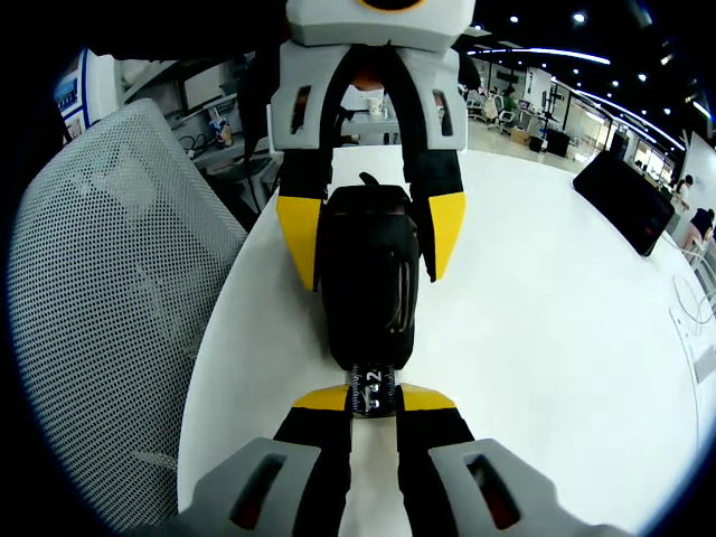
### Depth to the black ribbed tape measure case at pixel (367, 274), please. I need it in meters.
I'd estimate 0.095 m.

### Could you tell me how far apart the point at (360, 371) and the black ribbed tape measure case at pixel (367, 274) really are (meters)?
Roughly 0.058 m in a straight line.

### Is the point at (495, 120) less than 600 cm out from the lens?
yes

